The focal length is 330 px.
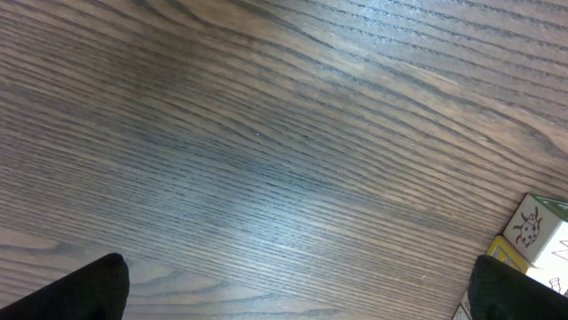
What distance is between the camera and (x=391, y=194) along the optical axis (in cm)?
18.7

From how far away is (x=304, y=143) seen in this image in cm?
17.4

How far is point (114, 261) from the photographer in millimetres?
87

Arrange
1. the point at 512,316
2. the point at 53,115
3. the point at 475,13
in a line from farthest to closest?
the point at 53,115
the point at 475,13
the point at 512,316

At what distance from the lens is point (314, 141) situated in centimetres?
17.3

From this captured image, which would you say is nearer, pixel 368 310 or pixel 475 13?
pixel 475 13

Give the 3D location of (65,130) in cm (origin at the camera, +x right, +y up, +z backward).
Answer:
(-11.2, 1.5, -17.0)

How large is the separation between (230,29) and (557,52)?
0.158 m

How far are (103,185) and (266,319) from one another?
0.140 metres

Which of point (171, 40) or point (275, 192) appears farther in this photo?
point (275, 192)

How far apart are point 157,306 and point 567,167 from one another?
0.269 m

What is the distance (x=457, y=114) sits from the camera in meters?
0.167

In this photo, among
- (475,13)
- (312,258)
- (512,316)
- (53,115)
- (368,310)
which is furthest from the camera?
(368,310)

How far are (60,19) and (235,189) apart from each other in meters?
0.115

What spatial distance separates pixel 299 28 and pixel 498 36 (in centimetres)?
9.5

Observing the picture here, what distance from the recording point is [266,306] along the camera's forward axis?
22.5 cm

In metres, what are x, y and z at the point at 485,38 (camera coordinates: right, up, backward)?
(0.096, 0.058, -0.151)

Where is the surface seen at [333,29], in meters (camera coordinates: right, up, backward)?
(0.023, 0.060, -0.150)

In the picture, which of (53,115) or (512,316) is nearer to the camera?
(512,316)

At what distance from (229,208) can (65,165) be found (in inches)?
3.58

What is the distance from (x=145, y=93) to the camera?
162 mm

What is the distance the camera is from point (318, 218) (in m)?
0.194

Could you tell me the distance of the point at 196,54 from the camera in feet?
0.506
